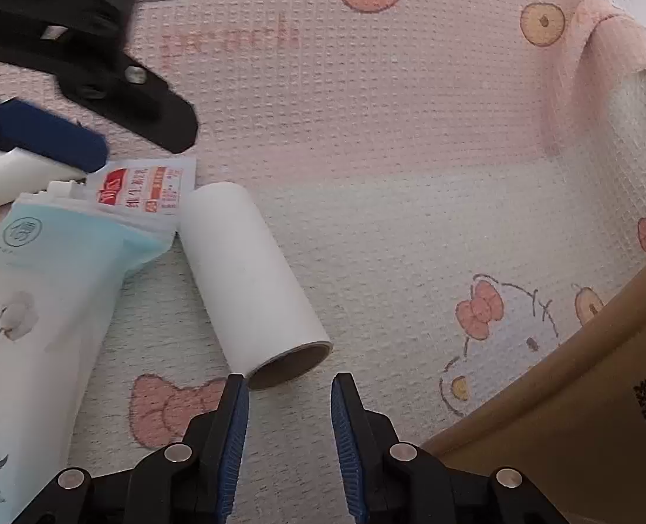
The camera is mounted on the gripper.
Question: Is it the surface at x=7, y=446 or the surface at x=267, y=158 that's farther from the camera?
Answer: surface at x=267, y=158

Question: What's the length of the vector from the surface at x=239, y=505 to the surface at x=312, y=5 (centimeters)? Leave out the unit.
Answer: 30.7

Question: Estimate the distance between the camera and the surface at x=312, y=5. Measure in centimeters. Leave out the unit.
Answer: 22.1

